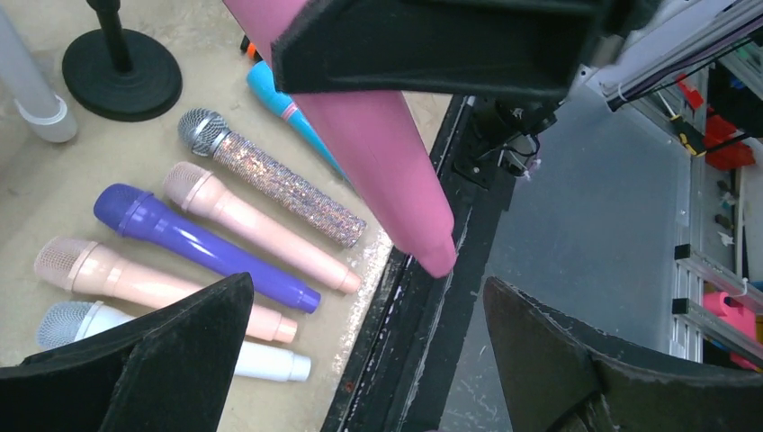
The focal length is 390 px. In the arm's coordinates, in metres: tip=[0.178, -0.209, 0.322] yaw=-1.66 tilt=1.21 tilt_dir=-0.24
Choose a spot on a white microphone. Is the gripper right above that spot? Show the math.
White microphone: pixel (75, 319)
Going straight down, the gripper lands at: (273, 327)
Gap right in the picture ≈ -0.165 m
Gap up in the picture ≈ -0.002 m
Picture right, in the arm's axes = (cos(yaw), sin(yaw)) = (cos(-1.66), sin(-1.66)) = (-0.089, -0.996)
Picture up, in the arm's axes = (-sin(yaw), cos(yaw)) = (0.996, -0.089)
Move = gap right · picture right + gap up · picture up = -0.165 · (-0.089, -0.996) + (-0.002) · (0.996, -0.089) = (0.013, 0.165) m
Goal = tip + move = (0.178, -0.209) + (0.013, 0.165) = (0.191, -0.044) m
Length of the move = √(0.013² + 0.165²) = 0.166 m
Lined up (within 0.02 m)? 0.166 ≥ 0.02, so no
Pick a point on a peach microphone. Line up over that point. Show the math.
Peach microphone: pixel (197, 191)
Going straight down, the gripper lands at: (273, 327)
Gap right in the picture ≈ -0.090 m
Gap up in the picture ≈ 0.127 m
Picture right, in the arm's axes = (cos(yaw), sin(yaw)) = (cos(-1.66), sin(-1.66)) = (-0.089, -0.996)
Picture up, in the arm's axes = (-sin(yaw), cos(yaw)) = (0.996, -0.089)
Move = gap right · picture right + gap up · picture up = -0.090 · (-0.089, -0.996) + 0.127 · (0.996, -0.089) = (0.135, 0.078) m
Goal = tip + move = (0.178, -0.209) + (0.135, 0.078) = (0.313, -0.131) m
Length of the move = √(0.135² + 0.078²) = 0.156 m
Lined up to begin with (within 0.02 m)? 0.156 ≥ 0.02, so no
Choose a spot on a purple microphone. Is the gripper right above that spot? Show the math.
Purple microphone: pixel (133, 213)
Going straight down, the gripper lands at: (273, 327)
Gap right in the picture ≈ -0.140 m
Gap up in the picture ≈ 0.095 m
Picture right, in the arm's axes = (cos(yaw), sin(yaw)) = (cos(-1.66), sin(-1.66)) = (-0.089, -0.996)
Picture up, in the arm's axes = (-sin(yaw), cos(yaw)) = (0.996, -0.089)
Move = gap right · picture right + gap up · picture up = -0.140 · (-0.089, -0.996) + 0.095 · (0.996, -0.089) = (0.107, 0.131) m
Goal = tip + move = (0.178, -0.209) + (0.107, 0.131) = (0.285, -0.078) m
Length of the move = √(0.107² + 0.131²) = 0.169 m
Lined up (within 0.02 m)? 0.169 ≥ 0.02, so no
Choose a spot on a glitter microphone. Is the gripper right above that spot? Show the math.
Glitter microphone: pixel (210, 139)
Going straight down, the gripper lands at: (273, 327)
Gap right in the picture ≈ -0.086 m
Gap up in the picture ≈ 0.186 m
Picture right, in the arm's axes = (cos(yaw), sin(yaw)) = (cos(-1.66), sin(-1.66)) = (-0.089, -0.996)
Picture up, in the arm's axes = (-sin(yaw), cos(yaw)) = (0.996, -0.089)
Move = gap right · picture right + gap up · picture up = -0.086 · (-0.089, -0.996) + 0.186 · (0.996, -0.089) = (0.193, 0.069) m
Goal = tip + move = (0.178, -0.209) + (0.193, 0.069) = (0.371, -0.140) m
Length of the move = √(0.193² + 0.069²) = 0.205 m
Lined up (within 0.02 m)? 0.205 ≥ 0.02, so no
